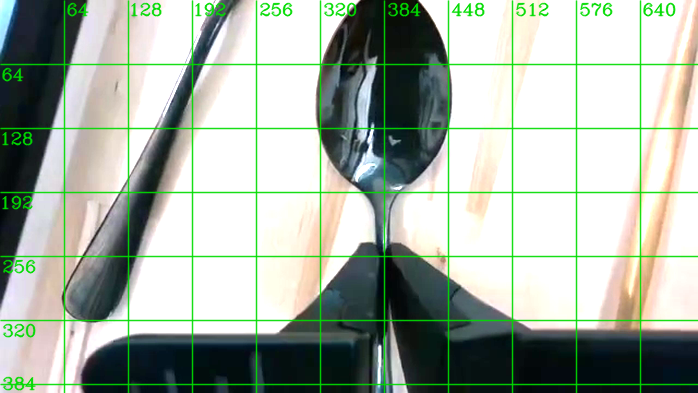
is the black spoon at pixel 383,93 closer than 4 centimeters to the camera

no

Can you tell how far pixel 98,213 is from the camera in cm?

roughly 10 centimeters

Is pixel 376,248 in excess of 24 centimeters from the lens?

no

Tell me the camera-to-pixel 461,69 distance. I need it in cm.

roughly 10 centimeters

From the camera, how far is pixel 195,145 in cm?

roughly 10 centimeters

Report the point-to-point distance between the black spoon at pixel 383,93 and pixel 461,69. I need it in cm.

roughly 3 centimeters

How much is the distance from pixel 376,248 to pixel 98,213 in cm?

roughly 8 centimeters

